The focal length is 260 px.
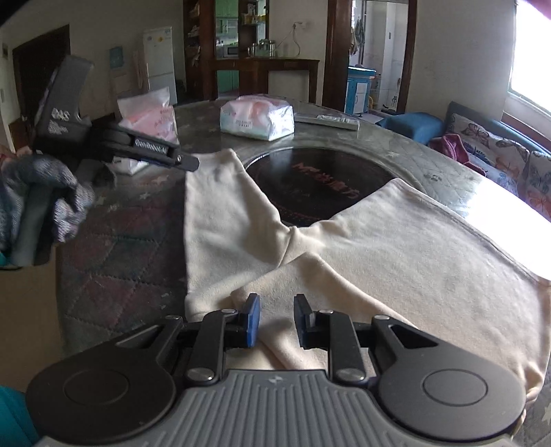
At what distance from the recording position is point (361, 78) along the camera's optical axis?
2625mm

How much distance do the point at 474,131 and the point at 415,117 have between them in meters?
0.449

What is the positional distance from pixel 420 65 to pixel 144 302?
218.8cm

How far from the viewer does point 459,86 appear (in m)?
1.236

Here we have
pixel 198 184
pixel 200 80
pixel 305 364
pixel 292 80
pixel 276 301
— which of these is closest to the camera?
pixel 305 364

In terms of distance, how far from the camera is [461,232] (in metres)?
0.249

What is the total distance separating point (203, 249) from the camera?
226 mm

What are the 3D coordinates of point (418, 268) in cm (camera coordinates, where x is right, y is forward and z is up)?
(13.2, 20.9, -2.9)

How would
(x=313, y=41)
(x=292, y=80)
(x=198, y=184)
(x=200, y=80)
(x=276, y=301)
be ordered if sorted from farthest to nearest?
1. (x=200, y=80)
2. (x=292, y=80)
3. (x=313, y=41)
4. (x=198, y=184)
5. (x=276, y=301)

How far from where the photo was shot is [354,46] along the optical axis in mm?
2788

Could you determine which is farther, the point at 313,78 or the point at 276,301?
the point at 313,78

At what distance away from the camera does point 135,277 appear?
0.202 metres

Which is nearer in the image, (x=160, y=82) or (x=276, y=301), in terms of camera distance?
(x=276, y=301)

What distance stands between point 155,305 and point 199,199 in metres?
0.142

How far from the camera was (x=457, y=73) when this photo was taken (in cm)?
119.2

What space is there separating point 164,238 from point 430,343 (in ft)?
0.792

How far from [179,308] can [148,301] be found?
30 mm

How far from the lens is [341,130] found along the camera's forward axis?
50.7 cm

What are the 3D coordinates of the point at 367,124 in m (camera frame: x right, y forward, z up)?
(0.229, 0.563, 0.283)

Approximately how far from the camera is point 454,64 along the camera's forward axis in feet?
3.851

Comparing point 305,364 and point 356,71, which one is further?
point 356,71

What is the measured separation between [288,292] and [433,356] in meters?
0.128

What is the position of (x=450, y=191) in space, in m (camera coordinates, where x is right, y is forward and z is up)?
(0.280, 0.334, 0.075)
